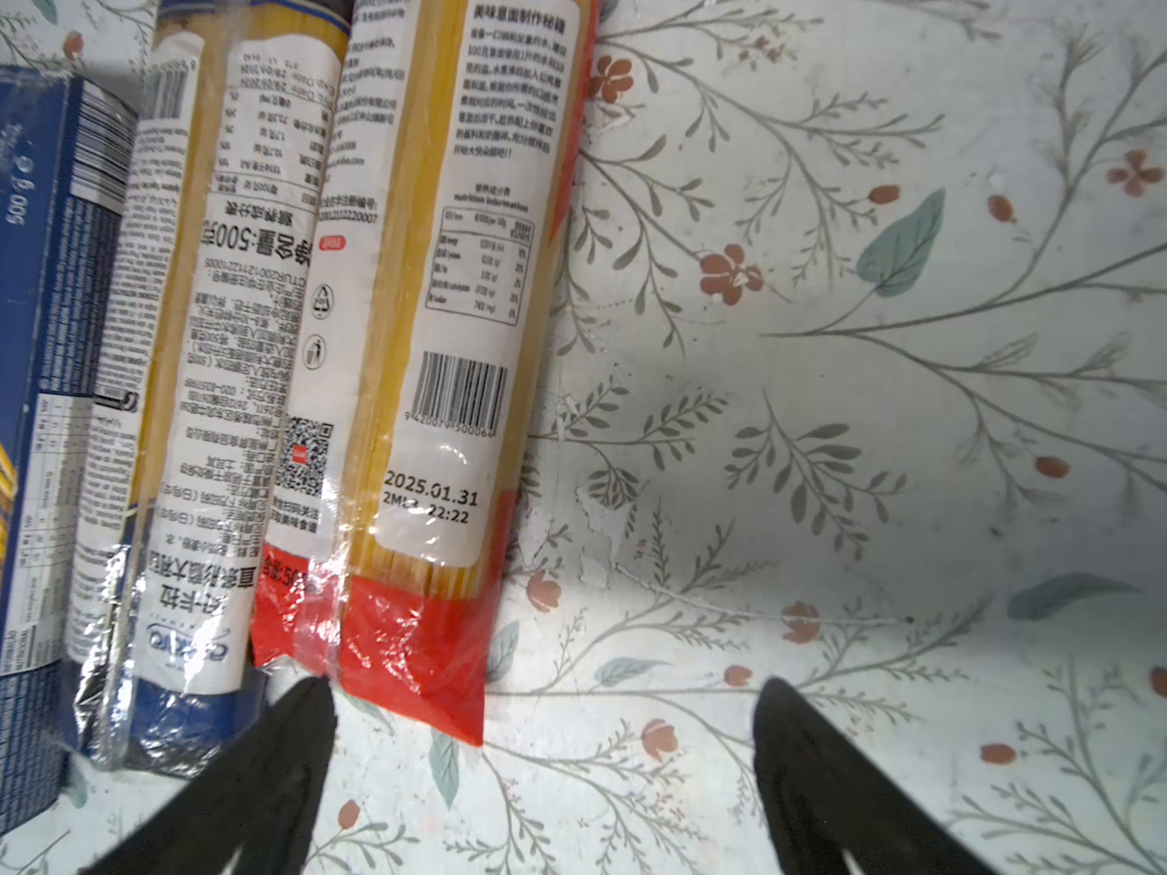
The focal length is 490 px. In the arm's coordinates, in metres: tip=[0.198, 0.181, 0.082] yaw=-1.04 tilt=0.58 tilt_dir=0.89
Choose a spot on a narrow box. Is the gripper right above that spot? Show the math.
Narrow box: pixel (25, 147)
Spot straight below the gripper: (586, 602)
Gap right in the image ≈ -0.193 m
Gap up in the image ≈ 0.150 m
Image right, in the arm's axes = (cos(yaw), sin(yaw)) = (cos(-1.04), sin(-1.04)) = (0.506, -0.862)
Image up, in the arm's axes = (-sin(yaw), cos(yaw)) = (0.862, 0.506)
Move = gap right * image right + gap up * image up = -0.193 * (0.506, -0.862) + 0.150 * (0.862, 0.506) = (0.032, 0.242) m
Target = tip + move = (0.198, 0.181) + (0.032, 0.242) = (0.230, 0.423) m
Distance to move = sqrt(0.032^2 + 0.242^2) = 0.244 m
Lined up (within 0.02 m)? 0.244 >= 0.02, so no
